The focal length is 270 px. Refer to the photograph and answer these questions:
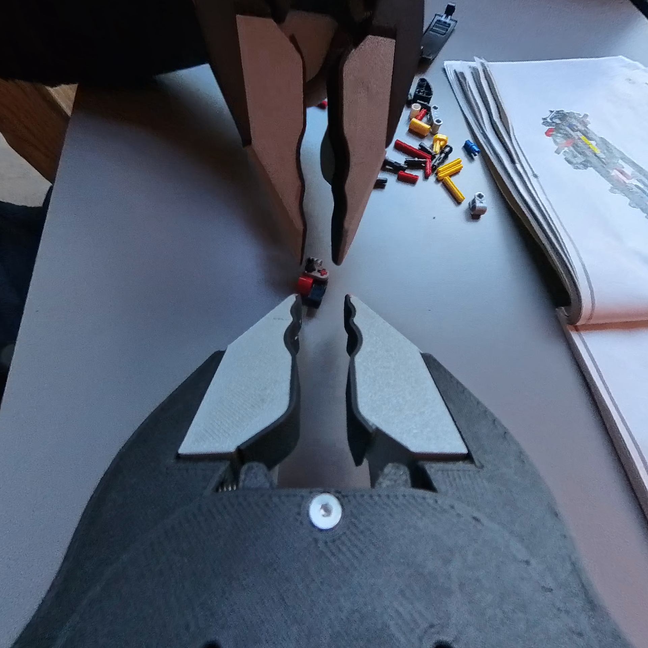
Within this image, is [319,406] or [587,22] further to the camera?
[587,22]

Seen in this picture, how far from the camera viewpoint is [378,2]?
0.111 metres

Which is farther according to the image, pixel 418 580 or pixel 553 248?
pixel 553 248

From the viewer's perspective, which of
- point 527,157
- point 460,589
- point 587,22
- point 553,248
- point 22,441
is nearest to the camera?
point 460,589

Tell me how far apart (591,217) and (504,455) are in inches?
8.25

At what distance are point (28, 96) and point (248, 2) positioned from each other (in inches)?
36.72

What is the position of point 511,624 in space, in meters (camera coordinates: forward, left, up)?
(0.038, -0.026, -0.042)

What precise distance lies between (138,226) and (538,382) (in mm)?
272

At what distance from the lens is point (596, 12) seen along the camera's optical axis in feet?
0.988

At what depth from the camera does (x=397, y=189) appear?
8.08 inches

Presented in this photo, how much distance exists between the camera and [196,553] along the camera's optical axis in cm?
4.4

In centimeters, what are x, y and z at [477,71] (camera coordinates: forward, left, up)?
(24.2, -13.8, 22.4)

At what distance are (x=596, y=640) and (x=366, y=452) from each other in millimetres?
46

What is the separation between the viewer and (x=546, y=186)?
190 mm

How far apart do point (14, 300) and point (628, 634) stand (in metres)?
0.400

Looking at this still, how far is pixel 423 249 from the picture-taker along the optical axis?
188mm

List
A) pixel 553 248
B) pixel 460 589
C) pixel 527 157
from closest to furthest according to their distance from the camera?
pixel 460 589, pixel 553 248, pixel 527 157

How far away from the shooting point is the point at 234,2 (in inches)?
3.90

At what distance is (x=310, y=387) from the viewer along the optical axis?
15.4 cm

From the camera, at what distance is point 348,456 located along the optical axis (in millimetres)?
142

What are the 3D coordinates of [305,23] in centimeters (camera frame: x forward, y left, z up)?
(12.1, 0.8, 13.3)

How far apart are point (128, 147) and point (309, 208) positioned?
14.8 centimetres

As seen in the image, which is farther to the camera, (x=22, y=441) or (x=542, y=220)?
(x=542, y=220)
